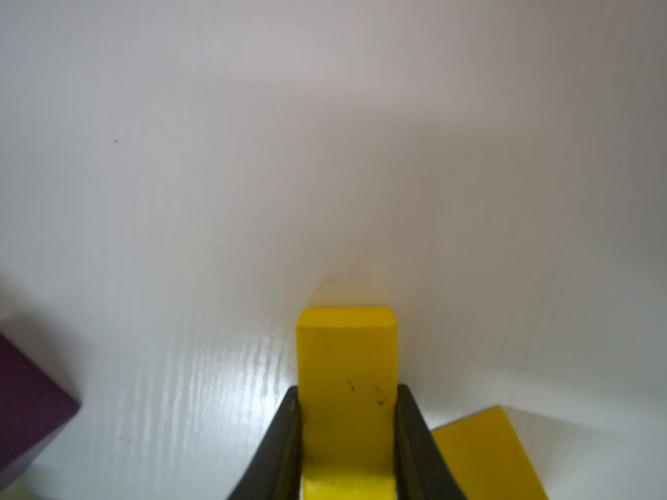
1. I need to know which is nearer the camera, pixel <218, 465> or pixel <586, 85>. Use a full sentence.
Checking pixel <218, 465> against pixel <586, 85>, the one with less depth is pixel <586, 85>.
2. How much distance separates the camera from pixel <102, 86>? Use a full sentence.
The image puts pixel <102, 86> at a depth of 88 millimeters.
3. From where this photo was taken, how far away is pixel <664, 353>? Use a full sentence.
Pixel <664, 353> sits 97 millimeters from the camera.
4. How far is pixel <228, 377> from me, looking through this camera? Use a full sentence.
Looking through the camera, pixel <228, 377> is about 104 millimeters away.
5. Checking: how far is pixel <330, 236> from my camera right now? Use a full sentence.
Relative to the camera, pixel <330, 236> sits at a depth of 96 millimeters.
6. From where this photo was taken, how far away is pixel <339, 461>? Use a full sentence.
The distance from the camera to pixel <339, 461> comes out to 85 millimeters.
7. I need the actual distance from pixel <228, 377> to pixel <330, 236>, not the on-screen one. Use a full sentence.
The real-world distance between pixel <228, 377> and pixel <330, 236> is approximately 61 millimeters.
